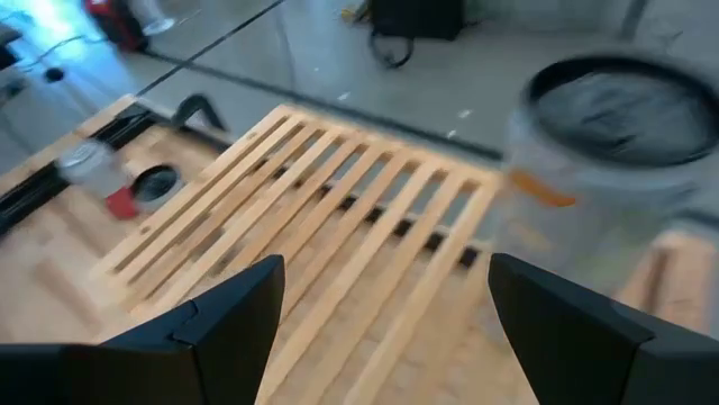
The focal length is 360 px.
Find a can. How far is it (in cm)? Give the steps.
Location: (88, 164)
Endpoints: (92, 193), (117, 159)
Span in pixels = sqrt((117 - 92)^2 + (193 - 159)^2) = 42 px
Physical span: about 6.1 cm
Distance = focal length * physical span / span in pixels = 360 * 6.1 / 42 = 52.3 cm
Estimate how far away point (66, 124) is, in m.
2.590
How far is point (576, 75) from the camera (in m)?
0.123
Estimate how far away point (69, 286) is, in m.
0.515
